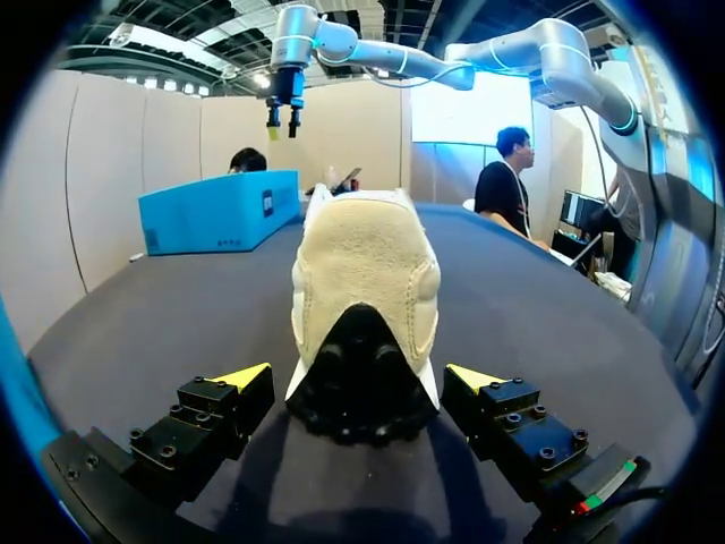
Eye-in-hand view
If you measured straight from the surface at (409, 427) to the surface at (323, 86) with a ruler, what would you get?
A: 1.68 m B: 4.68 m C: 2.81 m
C
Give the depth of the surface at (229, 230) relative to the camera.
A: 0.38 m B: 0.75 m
A
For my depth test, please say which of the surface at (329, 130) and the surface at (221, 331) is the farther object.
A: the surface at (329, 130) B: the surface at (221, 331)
A
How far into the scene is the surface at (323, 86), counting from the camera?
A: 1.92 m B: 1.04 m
A
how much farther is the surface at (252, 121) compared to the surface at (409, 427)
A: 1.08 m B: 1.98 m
B
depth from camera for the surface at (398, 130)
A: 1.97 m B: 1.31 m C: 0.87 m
A
